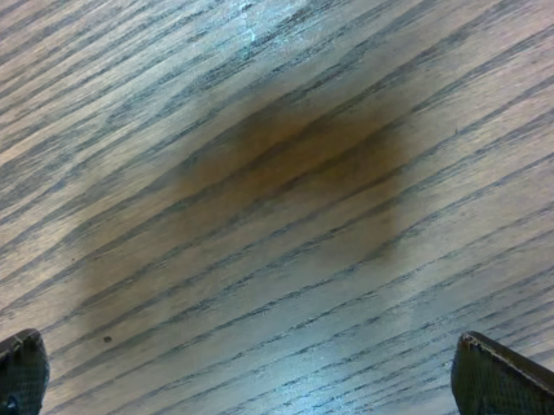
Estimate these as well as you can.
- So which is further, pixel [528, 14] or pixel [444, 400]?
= pixel [444, 400]
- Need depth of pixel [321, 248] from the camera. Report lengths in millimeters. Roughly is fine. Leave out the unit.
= 126
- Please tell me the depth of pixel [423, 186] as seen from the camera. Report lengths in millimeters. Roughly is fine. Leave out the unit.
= 122
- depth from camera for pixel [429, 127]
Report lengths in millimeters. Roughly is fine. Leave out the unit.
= 118
